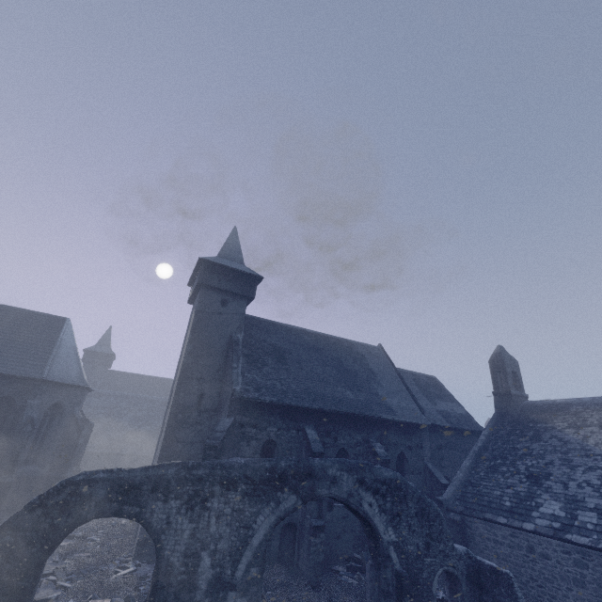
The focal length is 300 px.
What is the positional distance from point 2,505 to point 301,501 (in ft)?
52.3

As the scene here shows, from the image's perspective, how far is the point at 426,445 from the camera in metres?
19.4

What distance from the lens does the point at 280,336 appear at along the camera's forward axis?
21047 millimetres

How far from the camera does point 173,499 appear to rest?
9.38m

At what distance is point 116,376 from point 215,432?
4287 centimetres

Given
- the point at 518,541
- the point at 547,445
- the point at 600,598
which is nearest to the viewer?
the point at 600,598

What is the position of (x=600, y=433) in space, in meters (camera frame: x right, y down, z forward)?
(14.89, 6.57, 14.96)

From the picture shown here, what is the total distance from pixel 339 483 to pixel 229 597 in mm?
4751

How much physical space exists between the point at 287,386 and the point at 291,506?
22.6 ft

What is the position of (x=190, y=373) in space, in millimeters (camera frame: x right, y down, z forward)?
(-6156, 4060, 16766)

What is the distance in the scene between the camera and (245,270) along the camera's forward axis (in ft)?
67.0

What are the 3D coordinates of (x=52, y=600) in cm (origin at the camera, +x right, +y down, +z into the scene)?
(-812, 977, 982)

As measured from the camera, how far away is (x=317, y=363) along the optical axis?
20.2 metres

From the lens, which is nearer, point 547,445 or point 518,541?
point 518,541

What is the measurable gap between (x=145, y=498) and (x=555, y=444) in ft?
63.8

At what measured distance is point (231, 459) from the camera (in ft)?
35.9

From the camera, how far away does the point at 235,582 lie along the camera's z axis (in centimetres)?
926

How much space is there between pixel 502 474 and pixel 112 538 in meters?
20.2

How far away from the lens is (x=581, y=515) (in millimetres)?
12234

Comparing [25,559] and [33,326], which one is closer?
[25,559]

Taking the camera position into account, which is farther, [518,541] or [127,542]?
[127,542]

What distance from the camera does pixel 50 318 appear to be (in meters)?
21.8

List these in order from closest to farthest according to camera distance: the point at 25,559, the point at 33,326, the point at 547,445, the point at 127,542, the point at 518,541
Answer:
the point at 25,559
the point at 518,541
the point at 127,542
the point at 547,445
the point at 33,326
